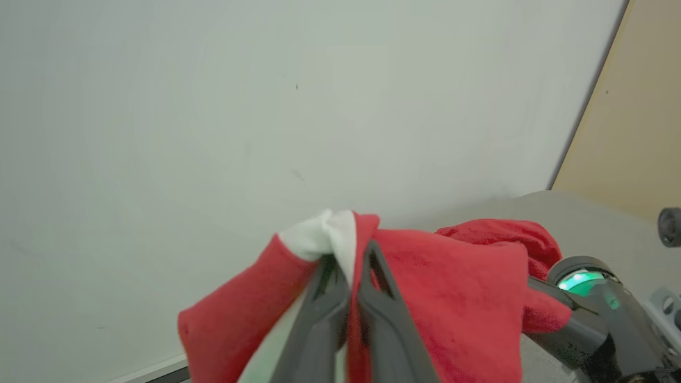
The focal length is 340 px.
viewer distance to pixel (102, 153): 46.3 centimetres
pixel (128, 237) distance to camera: 51.8 centimetres
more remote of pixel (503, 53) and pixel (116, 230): pixel (503, 53)
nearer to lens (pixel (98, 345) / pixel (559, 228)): pixel (98, 345)
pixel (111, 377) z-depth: 57.7 centimetres
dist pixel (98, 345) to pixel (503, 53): 113.7 centimetres
